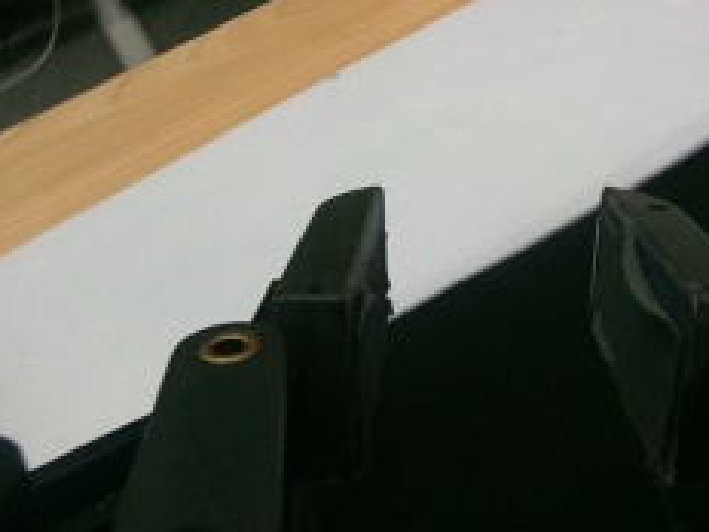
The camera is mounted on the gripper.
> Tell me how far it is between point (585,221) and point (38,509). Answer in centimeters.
My estimate is 17.1 cm.
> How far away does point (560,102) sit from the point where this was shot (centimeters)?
About 24.2 cm.
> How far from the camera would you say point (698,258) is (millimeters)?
That's 82 mm.
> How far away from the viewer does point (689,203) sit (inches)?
About 7.6 in from the camera.
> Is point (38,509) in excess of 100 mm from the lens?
No.
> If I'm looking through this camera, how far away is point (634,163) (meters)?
It's about 0.219 m away.
